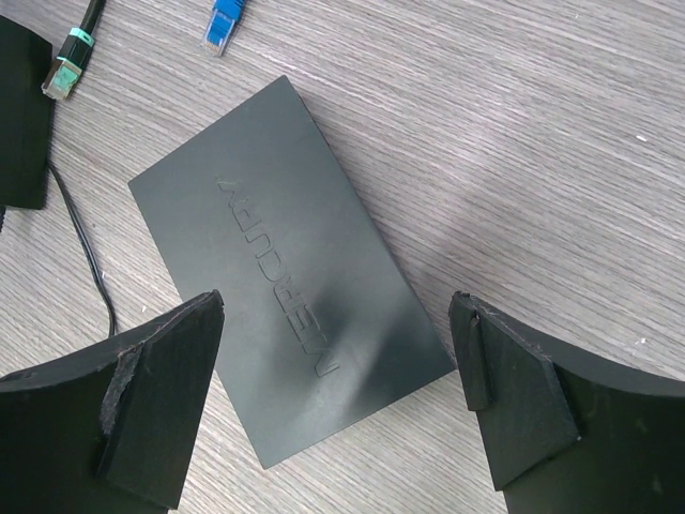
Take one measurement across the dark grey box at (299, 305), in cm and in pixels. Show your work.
Physical span ≈ 15.6 cm
Endpoints: (206, 129), (360, 419)
Apparent span = √((360 - 206)² + (419 - 129)²) = 328 px
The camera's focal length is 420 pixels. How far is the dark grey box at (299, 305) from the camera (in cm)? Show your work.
Depth = focal length · physical span / apparent span = 420 · 15.6 / 328 = 20.0 cm
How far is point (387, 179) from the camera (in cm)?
21.2
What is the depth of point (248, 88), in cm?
23.4
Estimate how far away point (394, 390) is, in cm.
17.8
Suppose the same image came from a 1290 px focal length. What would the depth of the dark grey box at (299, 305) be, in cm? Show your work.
Depth = focal length · physical span / apparent span = 1290 · 15.6 / 328 = 61.4 cm
